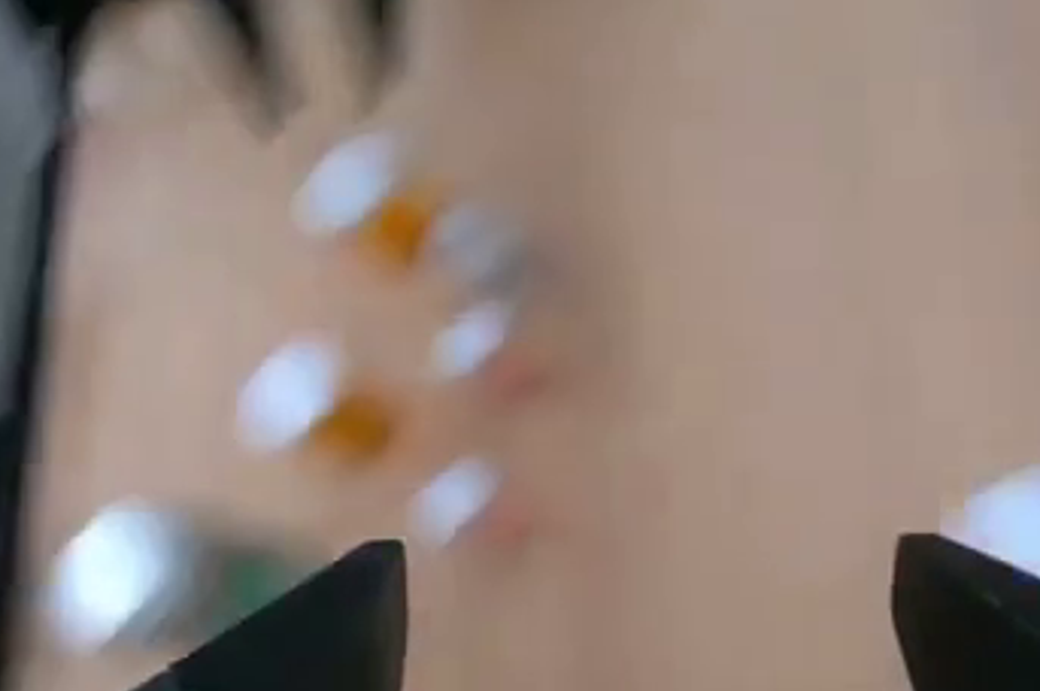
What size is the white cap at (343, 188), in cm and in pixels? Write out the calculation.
True size ≈ 7.1 cm
Edge pixels: (304, 228), (392, 140)
Apparent size = √((392 - 304)² + (228 - 140)²) = 124 px
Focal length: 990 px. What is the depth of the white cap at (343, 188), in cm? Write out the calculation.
Distance = focal length × true size / apparent size = 990 × 7.1 / 124 = 56.7 cm
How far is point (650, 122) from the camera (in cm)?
50.2
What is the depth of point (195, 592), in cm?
39.7
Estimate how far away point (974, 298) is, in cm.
42.3
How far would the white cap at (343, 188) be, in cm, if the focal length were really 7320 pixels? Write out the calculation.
Distance = focal length × true size / apparent size = 7320 × 7.1 / 124 = 419.1 cm
